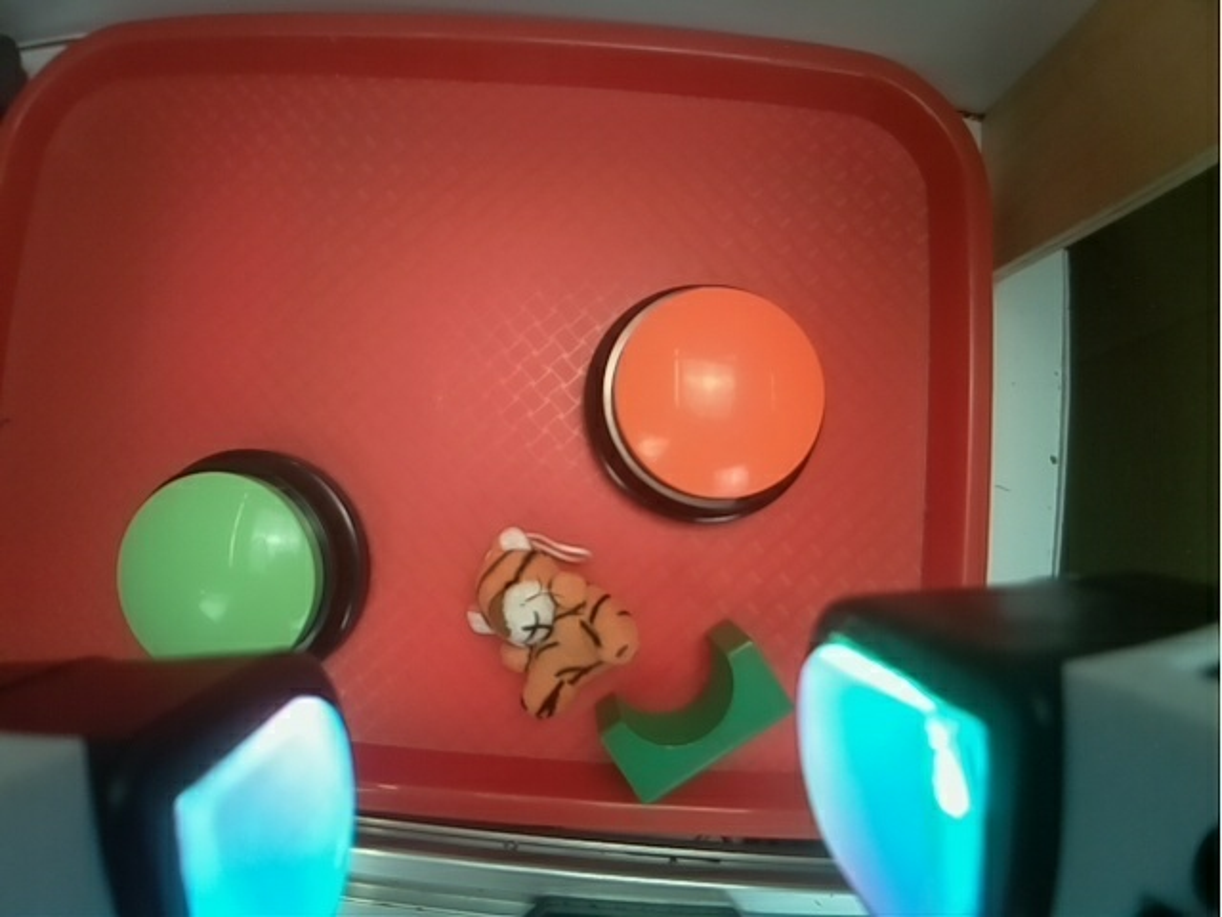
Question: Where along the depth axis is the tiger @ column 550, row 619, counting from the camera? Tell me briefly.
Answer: The distance between the lens and the tiger @ column 550, row 619 is 21.0 centimetres.

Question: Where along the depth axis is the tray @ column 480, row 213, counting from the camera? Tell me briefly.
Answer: The distance between the lens and the tray @ column 480, row 213 is 24.8 centimetres.

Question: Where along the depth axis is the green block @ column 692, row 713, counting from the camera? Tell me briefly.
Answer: The distance between the lens and the green block @ column 692, row 713 is 22.6 centimetres.

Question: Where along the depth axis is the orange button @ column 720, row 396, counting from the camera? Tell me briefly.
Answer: The distance between the lens and the orange button @ column 720, row 396 is 20.2 centimetres.

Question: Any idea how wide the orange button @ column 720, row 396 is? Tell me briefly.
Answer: To grasp the orange button @ column 720, row 396, the gripper must open about 7.3 centimetres.

